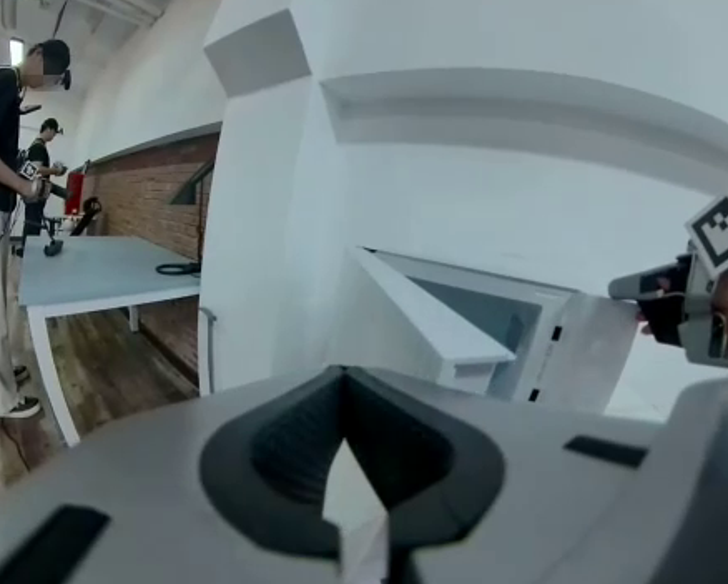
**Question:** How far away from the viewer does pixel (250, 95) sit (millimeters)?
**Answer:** About 636 mm.

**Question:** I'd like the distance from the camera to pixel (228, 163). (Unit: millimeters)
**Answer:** Its depth is about 709 mm.

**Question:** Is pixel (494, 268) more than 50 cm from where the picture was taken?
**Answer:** Yes

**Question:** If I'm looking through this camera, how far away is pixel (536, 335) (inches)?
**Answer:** 13.4 in.

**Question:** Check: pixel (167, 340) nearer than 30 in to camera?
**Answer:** No

